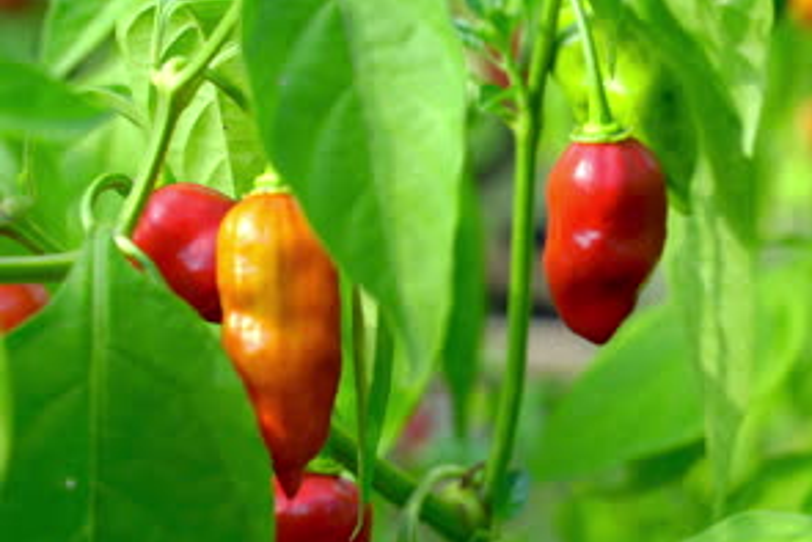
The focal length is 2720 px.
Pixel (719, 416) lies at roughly sixty-five centimetres from the camera.
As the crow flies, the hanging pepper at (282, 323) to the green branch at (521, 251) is eleven centimetres.
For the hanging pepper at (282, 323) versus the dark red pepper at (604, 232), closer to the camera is the hanging pepper.
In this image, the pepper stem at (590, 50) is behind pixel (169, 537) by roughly eleven centimetres.
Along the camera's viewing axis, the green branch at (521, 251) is sixty-three centimetres out.
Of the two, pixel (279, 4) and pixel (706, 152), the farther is pixel (706, 152).
